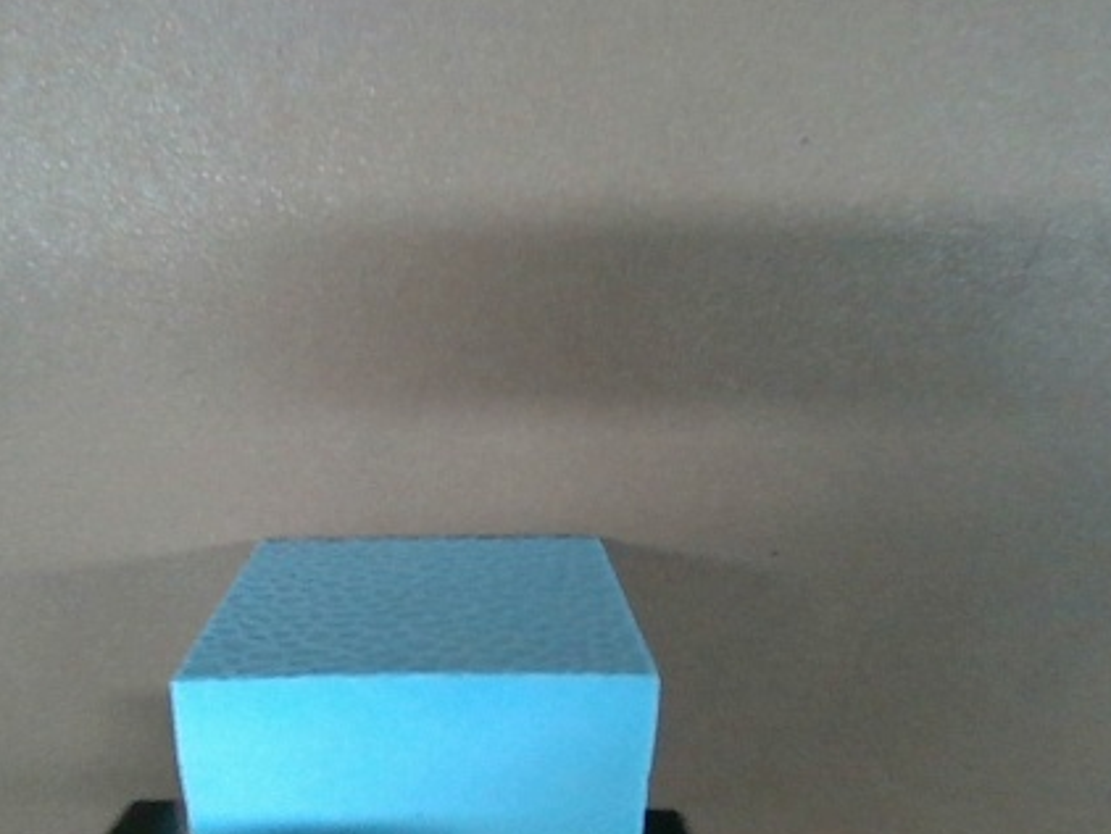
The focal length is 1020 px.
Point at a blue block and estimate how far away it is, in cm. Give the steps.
Pixel: (417, 716)
Edge pixels: (192, 812), (644, 807)
Apparent size = √((644 - 192)² + (812 - 807)²) = 452 px
Real size ≈ 5.4 cm
Depth = focal length · real size / apparent size = 1020 · 5.4 / 452 = 12.2 cm
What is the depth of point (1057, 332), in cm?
16.8
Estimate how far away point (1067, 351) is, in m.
0.17
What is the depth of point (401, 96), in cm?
15.7
